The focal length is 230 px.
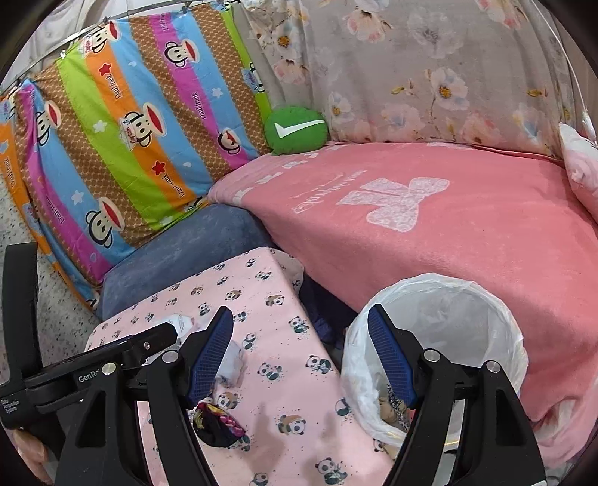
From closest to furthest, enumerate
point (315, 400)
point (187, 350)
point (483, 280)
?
point (187, 350)
point (315, 400)
point (483, 280)

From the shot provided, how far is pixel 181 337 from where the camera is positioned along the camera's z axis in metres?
0.387

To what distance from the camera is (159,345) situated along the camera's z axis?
135 mm

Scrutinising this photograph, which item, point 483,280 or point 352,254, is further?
point 352,254

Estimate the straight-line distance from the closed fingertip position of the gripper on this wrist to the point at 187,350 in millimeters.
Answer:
68

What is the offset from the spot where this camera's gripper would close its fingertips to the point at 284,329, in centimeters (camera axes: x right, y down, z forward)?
(-2.7, 8.8, 22.5)

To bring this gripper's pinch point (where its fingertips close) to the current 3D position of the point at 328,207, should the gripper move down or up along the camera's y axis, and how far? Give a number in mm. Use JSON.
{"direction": "up", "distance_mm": 144}

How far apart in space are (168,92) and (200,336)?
3.762 feet

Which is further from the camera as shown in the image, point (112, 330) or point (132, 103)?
point (132, 103)

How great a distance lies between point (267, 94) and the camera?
1119mm

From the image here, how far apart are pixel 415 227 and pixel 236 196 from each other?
0.709 metres

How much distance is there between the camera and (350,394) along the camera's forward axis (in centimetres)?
22.5

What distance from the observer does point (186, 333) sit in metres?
0.383

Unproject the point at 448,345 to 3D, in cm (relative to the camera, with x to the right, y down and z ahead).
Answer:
(28.2, 18.0, 35.0)

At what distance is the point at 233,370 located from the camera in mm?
281

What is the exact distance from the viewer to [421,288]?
32.2 cm

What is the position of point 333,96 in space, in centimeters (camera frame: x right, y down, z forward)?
(16.7, -77.4, 96.5)

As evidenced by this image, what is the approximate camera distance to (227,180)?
42.92 inches

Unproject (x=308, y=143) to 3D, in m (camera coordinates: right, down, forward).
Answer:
(0.046, -0.591, 1.173)

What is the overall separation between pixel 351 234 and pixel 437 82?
0.728 m

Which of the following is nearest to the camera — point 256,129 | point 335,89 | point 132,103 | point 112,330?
point 112,330

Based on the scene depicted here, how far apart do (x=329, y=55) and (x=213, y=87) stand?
23.32 inches

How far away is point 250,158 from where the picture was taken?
3.935ft

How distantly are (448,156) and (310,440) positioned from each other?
85.3 cm

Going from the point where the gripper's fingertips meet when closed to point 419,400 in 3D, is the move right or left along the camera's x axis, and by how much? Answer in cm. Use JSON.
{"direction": "right", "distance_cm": 4.0}

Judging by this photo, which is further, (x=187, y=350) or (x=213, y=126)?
(x=213, y=126)

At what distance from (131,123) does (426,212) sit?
1133 millimetres
